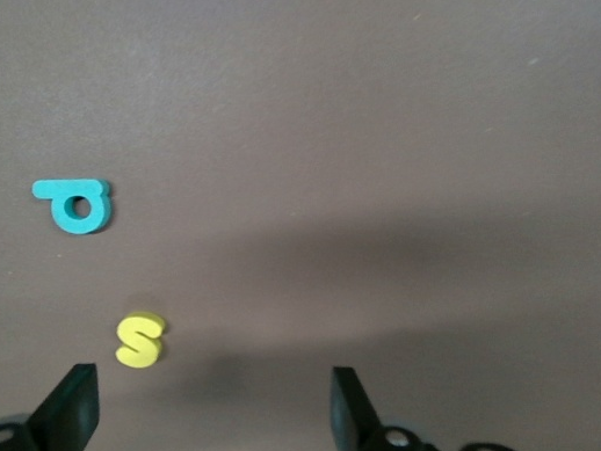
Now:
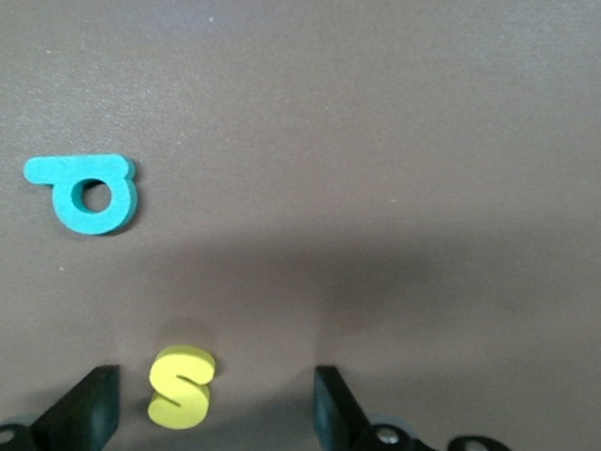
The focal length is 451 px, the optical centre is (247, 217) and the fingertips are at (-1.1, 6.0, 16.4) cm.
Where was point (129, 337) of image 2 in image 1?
[104, 305]
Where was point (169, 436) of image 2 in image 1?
[133, 373]
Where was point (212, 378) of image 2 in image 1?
[161, 334]
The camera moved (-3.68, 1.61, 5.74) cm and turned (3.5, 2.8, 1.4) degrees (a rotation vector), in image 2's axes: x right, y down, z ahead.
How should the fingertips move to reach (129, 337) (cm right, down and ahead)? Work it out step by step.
In image 1: (104, 305)
Lens distortion: small
Corrected for the turn = (104, 305) rotated by (-3.5, -2.8, -1.4) degrees = (80, 340)
Shift in x = 80 - 129 = -49 px
Pixels from centre = 80 - 247 = -167 px
Depth = (focal length · move right - pixels from centre · move ahead) / shift = (451 · (-3.68) - (-167) · 5.74) / (-49) = (-1659.68 - (-958.58)) / (-49) = -701.1 / (-49) = 14.3 cm
Right of the camera = (x - centre x) · depth / focal length = (129 - 247) · 14.3 / 451 = -3.7 cm
Down from the camera = (y - centre y) · depth / focal length = (337 - 217) · 14.3 / 451 = 3.8 cm
Offset = (right, down, depth) - fingertips = (-3.7, 3.8, 14.3) - (-1.1, 6.0, 16.4) = (-2.6, -2.2, -2.1) cm
If I closed now, would that point be between the fingertips? no
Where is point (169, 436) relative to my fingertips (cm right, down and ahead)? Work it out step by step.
In image 1: (133, 373)
Lens distortion: small
Corrected for the turn = (133, 373) rotated by (-3.5, -2.8, -1.4) degrees = (111, 410)
Shift in x = 111 - 169 = -58 px
Pixels from centre = 111 - 247 = -136 px
Depth = (focal length · move right - pixels from centre · move ahead) / shift = (451 · (-3.68) - (-136) · 5.74) / (-58) = (-1659.68 - (-780.64)) / (-58) = -879.04 / (-58) = 15.2 cm
Right of the camera = (x - centre x) · depth / focal length = (169 - 247) · 15.2 / 451 = -2.6 cm
Down from the camera = (y - centre y) · depth / focal length = (436 - 217) · 15.2 / 451 = 7.4 cm
Offset = (right, down, depth) - fingertips = (-2.6, 7.4, 15.2) - (-1.1, 6.0, 16.4) = (-1.5, 1.4, -1.2) cm
If I closed now, would that point be between the fingertips? maybe
